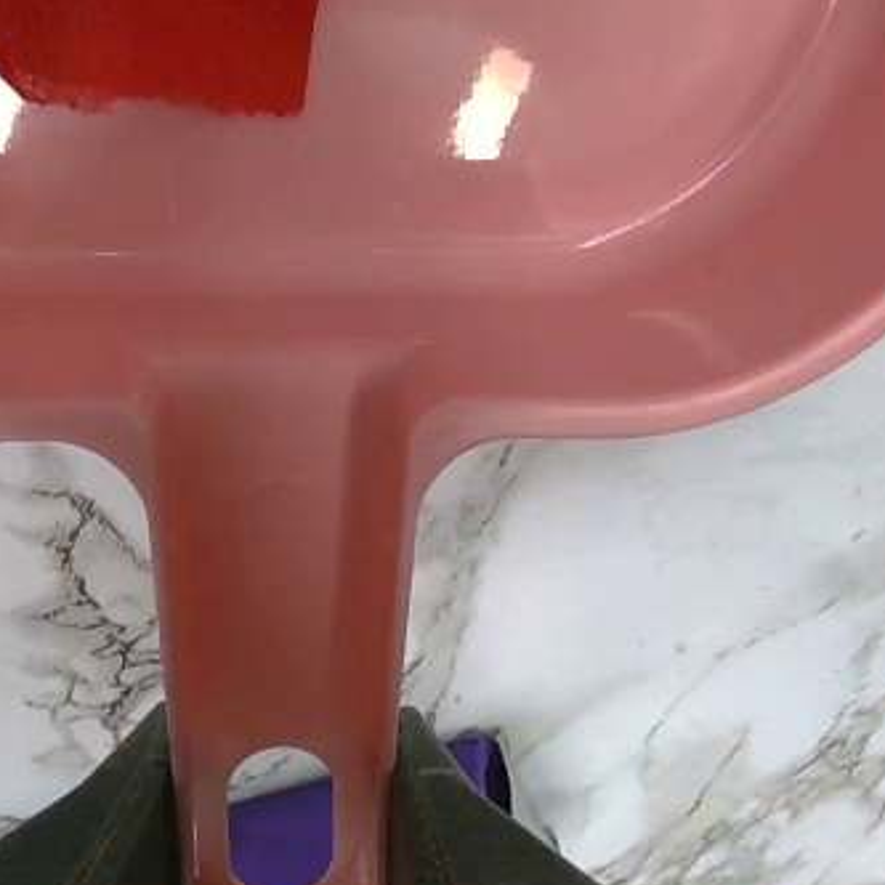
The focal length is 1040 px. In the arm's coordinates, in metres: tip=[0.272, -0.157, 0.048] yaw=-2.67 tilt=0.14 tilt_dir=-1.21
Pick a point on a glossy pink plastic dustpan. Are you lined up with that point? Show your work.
Glossy pink plastic dustpan: pixel (277, 267)
Going straight down, the gripper lands at: (292, 728)
Error right in the image ≈ 0.000 m
Error up in the image ≈ 0.063 m
Image right, in the arm's axes = (cos(yaw), sin(yaw)) = (cos(-2.67), sin(-2.67)) = (-0.891, -0.454)
Image up, in the arm's axes = (-sin(yaw), cos(yaw)) = (0.454, -0.891)
Move = error right * image right + error up * image up = 0.000 * (-0.891, -0.454) + 0.063 * (0.454, -0.891) = (0.029, -0.056) m
New position = tip + move = (0.272, -0.157) + (0.029, -0.056) = (0.301, -0.213) m
Length of the move = sqrt(0.029^2 + (-0.056)^2) = 0.063 m
Lined up (within 0.02 m)? 0.063 >= 0.02, so no
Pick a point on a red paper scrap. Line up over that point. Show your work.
Red paper scrap: pixel (118, 14)
Going straight down, the gripper lands at: (292, 728)
Error right in the image ≈ -0.015 m
Error up in the image ≈ 0.088 m
Image right, in the arm's axes = (cos(yaw), sin(yaw)) = (cos(-2.67), sin(-2.67)) = (-0.891, -0.454)
Image up, in the arm's axes = (-sin(yaw), cos(yaw)) = (0.454, -0.891)
Move = error right * image right + error up * image up = -0.015 * (-0.891, -0.454) + 0.088 * (0.454, -0.891) = (0.053, -0.072) m
New position = tip + move = (0.272, -0.157) + (0.053, -0.072) = (0.325, -0.229) m
Length of the move = sqrt(0.053^2 + (-0.072)^2) = 0.089 m
Lined up before the move (within 0.02 m)? 0.089 >= 0.02, so no
